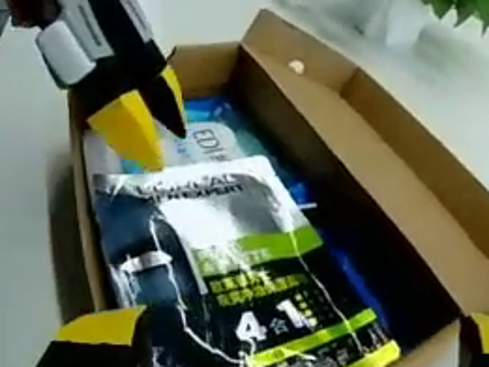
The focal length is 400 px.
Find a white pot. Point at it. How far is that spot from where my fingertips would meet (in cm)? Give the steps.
Where the fingertips would meet: at (335, 292), depth ≈ 12.8 cm
White pot: at (392, 19), depth ≈ 66.4 cm
Ahead = object depth − fingertip depth = 66.4 − 12.8 = 53.6 cm
Right of the fingertips ≈ 14.5 cm
Down from the fingertips ≈ -25.0 cm
Straight-line distance = √(ahead² + right² + down²) = √(53.6² + 14.5² + (-25.0)²) = 60.9 cm
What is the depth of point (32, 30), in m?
0.474
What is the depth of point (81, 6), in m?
0.175
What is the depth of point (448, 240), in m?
0.272
